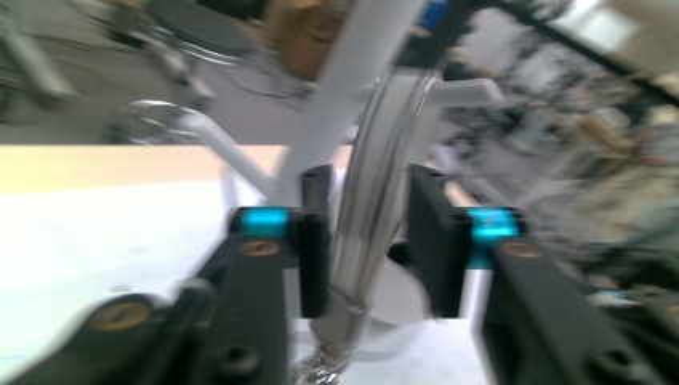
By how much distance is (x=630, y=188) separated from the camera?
2.459 meters

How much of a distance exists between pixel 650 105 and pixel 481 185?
3.635 ft

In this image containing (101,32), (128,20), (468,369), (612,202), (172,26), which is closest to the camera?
(468,369)

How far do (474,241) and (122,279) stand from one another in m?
0.233

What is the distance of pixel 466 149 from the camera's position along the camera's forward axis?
3.193m

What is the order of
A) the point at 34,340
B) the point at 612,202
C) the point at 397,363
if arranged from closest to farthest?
the point at 34,340 → the point at 397,363 → the point at 612,202

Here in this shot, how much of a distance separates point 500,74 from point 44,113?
3884 millimetres

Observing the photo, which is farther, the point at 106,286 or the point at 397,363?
the point at 397,363

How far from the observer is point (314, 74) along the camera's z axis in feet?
8.160

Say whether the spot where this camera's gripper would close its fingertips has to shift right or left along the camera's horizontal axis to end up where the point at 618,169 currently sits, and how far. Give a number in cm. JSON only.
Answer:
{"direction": "right", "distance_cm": 196.4}

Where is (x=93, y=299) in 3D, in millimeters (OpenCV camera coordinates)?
(-149, 65, 209)

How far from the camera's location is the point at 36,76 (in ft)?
3.958

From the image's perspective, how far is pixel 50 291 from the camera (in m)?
0.201

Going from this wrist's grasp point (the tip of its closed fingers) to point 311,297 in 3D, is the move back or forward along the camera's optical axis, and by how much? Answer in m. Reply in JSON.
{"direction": "back", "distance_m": 0.032}

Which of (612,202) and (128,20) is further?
(612,202)

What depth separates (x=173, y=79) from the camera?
172.8 centimetres

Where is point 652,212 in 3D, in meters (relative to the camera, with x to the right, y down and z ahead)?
(2.167, 0.138, 2.390)

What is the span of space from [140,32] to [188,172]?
1.891m

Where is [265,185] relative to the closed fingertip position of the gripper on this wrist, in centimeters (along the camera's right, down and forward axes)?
(-4.1, -1.1, 3.4)

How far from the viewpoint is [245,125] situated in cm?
176.7

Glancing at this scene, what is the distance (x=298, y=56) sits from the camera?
2.346 metres

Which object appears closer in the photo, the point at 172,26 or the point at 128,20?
the point at 172,26

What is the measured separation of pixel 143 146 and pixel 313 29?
2162 mm

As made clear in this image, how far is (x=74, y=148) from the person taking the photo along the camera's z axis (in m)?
0.288

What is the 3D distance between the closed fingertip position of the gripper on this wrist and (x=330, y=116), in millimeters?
34

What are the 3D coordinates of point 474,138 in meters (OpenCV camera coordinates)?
(1.304, -0.519, 3.354)

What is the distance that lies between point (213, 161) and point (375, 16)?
28.5 centimetres
